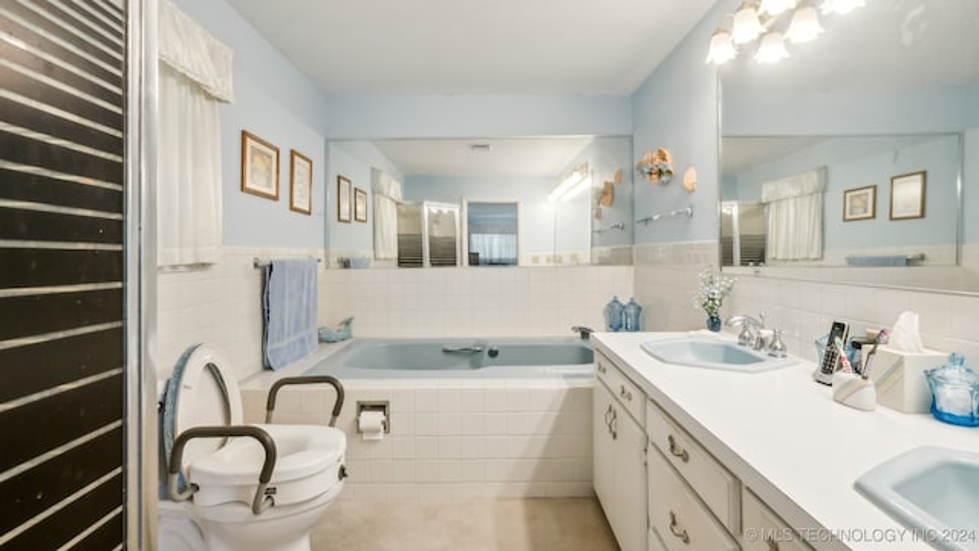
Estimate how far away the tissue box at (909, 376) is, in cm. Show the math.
Endpoints: (869, 362), (946, 362)
Physical span ~ 17.5 cm
Span in pixels = 946 - 869 = 77 px
Focal length ~ 430 px
Distance from the camera = focal length * physical span / span in pixels = 430 * 17.5 / 77 = 97.7 cm
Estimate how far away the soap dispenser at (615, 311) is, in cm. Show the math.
Endpoints: (615, 296), (613, 331)
Physical span ~ 25.5 cm
Span in pixels = sqrt((615 - 613)**2 + (331 - 296)**2) = 35 px
Distance from the camera = focal length * physical span / span in pixels = 430 * 25.5 / 35 = 313.3 cm
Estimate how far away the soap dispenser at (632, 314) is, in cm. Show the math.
Endpoints: (632, 297), (630, 331)
Physical span ~ 24.2 cm
Span in pixels = sqrt((632 - 630)**2 + (331 - 297)**2) = 34 px
Distance from the camera = focal length * physical span / span in pixels = 430 * 24.2 / 34 = 306.1 cm
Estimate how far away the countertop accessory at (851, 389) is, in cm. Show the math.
Endpoints: (831, 391), (876, 391)
Physical span ~ 10.6 cm
Span in pixels = 876 - 831 = 45 px
Distance from the camera = focal length * physical span / span in pixels = 430 * 10.6 / 45 = 101.3 cm
